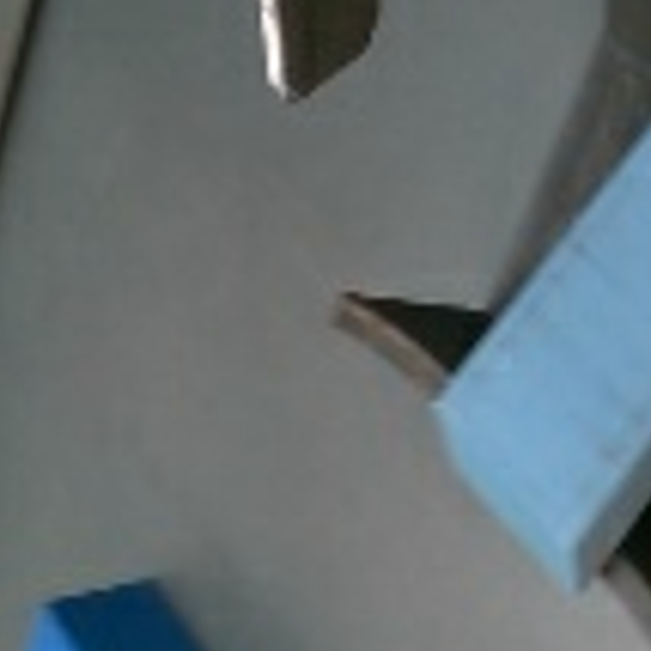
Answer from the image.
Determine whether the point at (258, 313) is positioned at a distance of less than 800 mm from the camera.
Yes.

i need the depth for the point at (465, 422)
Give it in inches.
7.9 in.

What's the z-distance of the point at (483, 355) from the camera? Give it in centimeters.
20.6 cm.

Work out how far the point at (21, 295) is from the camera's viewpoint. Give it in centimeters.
45.6 cm.

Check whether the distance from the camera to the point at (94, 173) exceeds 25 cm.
Yes.

